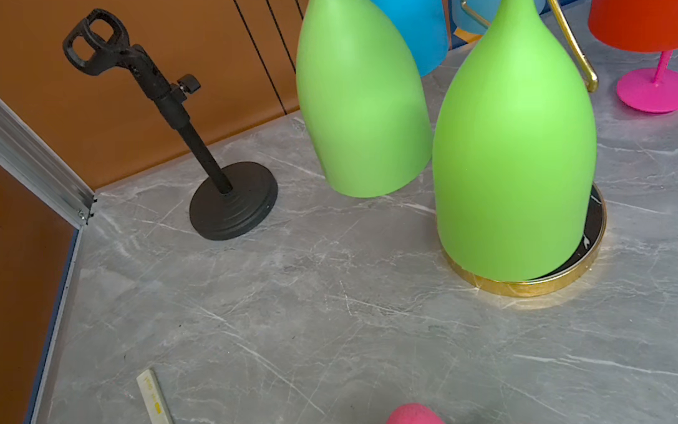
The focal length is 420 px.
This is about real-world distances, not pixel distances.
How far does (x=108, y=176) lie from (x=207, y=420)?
1.498 ft

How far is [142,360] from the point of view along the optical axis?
17.39 inches

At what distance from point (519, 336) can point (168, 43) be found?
542 mm

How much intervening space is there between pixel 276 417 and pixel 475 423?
168mm

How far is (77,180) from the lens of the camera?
68.7 cm

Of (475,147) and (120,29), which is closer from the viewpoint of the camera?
(475,147)

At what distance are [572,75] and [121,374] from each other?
0.463m

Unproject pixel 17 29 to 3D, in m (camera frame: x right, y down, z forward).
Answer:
(-0.369, -0.195, 0.557)

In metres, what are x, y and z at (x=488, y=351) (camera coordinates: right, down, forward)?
(0.126, 0.110, 0.331)

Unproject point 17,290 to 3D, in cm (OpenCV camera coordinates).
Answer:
(-37.9, 9.1, 54.6)

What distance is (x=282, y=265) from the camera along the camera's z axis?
1.519ft

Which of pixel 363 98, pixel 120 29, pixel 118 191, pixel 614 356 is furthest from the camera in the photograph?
pixel 118 191

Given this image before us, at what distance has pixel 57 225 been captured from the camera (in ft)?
2.160

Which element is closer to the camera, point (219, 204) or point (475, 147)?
point (475, 147)

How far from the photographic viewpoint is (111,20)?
421mm

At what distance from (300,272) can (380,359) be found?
0.132m

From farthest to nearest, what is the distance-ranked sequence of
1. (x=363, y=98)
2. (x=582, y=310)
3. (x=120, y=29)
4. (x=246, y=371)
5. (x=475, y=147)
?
1. (x=120, y=29)
2. (x=246, y=371)
3. (x=582, y=310)
4. (x=363, y=98)
5. (x=475, y=147)

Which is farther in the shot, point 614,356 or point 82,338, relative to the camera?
point 82,338

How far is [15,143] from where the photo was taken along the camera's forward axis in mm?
612

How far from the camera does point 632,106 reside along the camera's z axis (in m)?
0.441

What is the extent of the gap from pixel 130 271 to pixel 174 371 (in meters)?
0.161

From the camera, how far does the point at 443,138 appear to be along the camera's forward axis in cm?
19.2

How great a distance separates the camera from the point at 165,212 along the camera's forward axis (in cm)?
58.7
